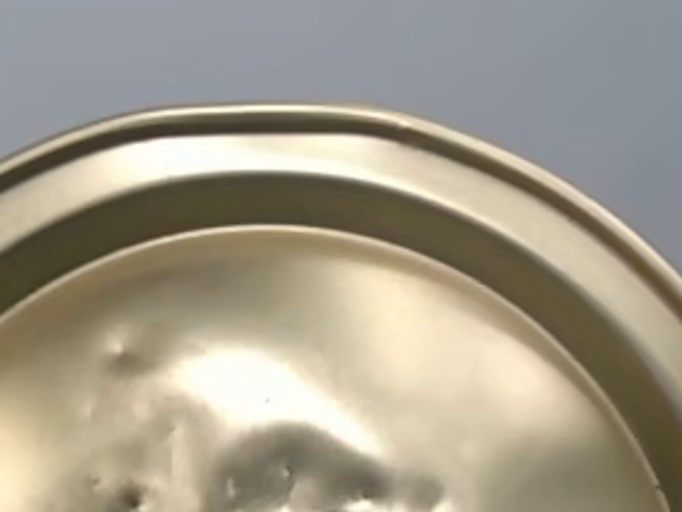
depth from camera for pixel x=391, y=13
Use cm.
35.1 cm
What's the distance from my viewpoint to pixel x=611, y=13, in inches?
14.4 in
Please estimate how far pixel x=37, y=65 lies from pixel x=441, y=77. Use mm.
147 mm
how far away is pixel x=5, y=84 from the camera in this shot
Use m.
0.335 m
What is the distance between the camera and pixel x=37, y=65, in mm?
336 mm
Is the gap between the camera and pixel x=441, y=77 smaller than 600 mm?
yes
